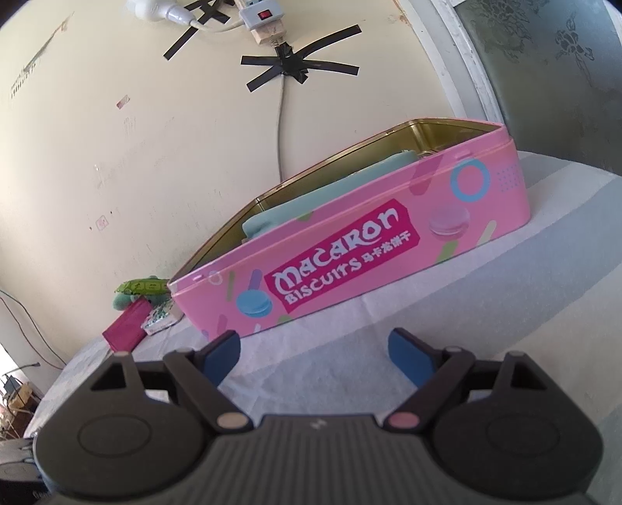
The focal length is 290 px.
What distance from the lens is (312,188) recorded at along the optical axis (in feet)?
1.54

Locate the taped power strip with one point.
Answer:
(260, 11)

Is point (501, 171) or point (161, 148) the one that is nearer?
point (501, 171)

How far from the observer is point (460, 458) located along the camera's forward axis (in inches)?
1.63

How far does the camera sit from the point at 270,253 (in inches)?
7.63

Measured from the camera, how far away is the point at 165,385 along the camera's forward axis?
0.08 metres

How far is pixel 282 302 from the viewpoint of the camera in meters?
0.21

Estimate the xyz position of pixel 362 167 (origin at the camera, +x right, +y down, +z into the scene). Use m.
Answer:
(0.070, -0.162, 0.445)

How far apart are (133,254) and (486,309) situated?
0.63 m

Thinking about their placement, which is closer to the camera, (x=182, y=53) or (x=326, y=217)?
(x=326, y=217)

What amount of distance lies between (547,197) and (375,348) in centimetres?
18.5

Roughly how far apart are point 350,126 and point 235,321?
40.7 cm

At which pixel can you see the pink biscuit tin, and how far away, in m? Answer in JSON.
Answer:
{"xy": [388, 240], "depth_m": 0.183}

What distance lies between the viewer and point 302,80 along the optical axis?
1.409ft

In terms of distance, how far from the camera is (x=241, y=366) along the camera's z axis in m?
0.21

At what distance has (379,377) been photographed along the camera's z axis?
0.14 metres

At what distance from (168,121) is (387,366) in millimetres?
535

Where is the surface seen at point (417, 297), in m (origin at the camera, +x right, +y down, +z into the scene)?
(0.062, 0.019, 0.176)

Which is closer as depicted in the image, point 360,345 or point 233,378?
point 360,345
